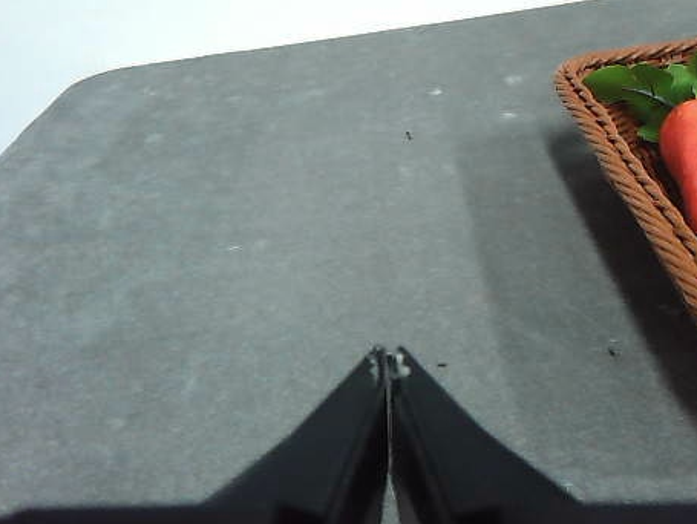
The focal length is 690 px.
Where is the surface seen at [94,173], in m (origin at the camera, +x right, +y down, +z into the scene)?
(-0.195, -0.068, 0.547)

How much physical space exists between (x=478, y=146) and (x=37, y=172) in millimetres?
351

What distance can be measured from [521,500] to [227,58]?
737 mm

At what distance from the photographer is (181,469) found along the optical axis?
0.934ft

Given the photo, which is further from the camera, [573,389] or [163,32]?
[163,32]

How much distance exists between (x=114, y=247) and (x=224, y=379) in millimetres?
162

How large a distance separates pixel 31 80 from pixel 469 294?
25.66 inches

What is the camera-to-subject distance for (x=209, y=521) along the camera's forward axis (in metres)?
0.06

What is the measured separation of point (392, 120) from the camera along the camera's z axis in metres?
0.54

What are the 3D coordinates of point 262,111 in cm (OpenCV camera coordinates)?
(-7.4, -13.1, 60.3)

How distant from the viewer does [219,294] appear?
37.9cm

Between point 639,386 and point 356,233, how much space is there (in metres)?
0.18

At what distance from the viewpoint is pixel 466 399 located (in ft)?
0.94

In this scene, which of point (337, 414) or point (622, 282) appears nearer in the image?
point (337, 414)

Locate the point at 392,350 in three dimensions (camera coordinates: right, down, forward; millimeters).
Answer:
(20, 40, 318)

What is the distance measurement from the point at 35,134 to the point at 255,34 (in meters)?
0.25

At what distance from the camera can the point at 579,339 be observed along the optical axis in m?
0.30

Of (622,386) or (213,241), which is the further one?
(213,241)

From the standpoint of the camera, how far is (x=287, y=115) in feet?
1.91

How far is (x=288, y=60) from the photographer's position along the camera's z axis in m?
0.71

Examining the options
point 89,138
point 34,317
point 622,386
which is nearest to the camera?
point 622,386

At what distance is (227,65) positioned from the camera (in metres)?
0.73

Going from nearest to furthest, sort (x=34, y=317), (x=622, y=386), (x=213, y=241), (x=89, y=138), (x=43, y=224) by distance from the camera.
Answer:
(x=622, y=386)
(x=34, y=317)
(x=213, y=241)
(x=43, y=224)
(x=89, y=138)
